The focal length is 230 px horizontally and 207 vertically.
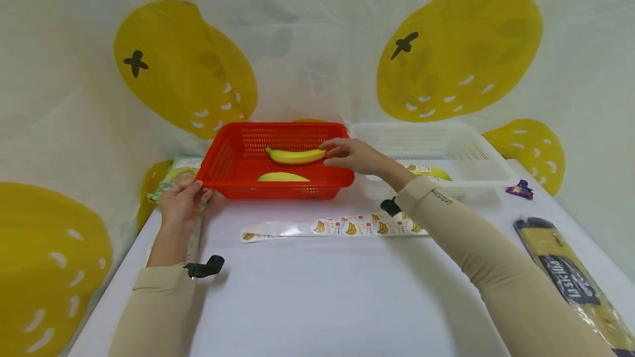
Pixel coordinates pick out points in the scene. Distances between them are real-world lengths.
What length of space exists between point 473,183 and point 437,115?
0.221m

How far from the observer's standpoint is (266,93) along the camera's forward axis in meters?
0.596

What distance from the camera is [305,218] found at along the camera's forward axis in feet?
1.781

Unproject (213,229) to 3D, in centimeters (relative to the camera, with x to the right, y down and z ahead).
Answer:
(-22.7, 13.2, 53.2)

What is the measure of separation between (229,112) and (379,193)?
0.470m

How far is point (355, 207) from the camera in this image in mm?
563

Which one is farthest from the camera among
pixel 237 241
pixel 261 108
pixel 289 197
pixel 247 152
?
pixel 247 152

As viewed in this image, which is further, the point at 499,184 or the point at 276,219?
the point at 499,184

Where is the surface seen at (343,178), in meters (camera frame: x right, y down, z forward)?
(0.081, 0.004, 0.605)

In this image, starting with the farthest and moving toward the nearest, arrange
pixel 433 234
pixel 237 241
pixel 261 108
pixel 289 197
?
pixel 261 108
pixel 289 197
pixel 237 241
pixel 433 234

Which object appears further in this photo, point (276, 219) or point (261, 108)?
point (261, 108)

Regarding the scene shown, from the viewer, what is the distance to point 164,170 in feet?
2.184

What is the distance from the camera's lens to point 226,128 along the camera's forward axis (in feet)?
2.132

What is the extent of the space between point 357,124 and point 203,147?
0.452 metres

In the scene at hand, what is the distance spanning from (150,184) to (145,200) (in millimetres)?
62

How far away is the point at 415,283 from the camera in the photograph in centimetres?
41.7

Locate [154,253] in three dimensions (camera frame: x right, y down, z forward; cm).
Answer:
(-25.5, 13.7, 37.7)

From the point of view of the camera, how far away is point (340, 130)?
2.070ft

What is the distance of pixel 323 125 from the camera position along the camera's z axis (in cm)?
64.7

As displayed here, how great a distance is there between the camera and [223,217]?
55.1cm

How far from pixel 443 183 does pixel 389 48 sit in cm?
37.3

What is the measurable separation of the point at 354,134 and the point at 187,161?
0.469m

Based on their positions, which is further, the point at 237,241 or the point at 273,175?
the point at 273,175
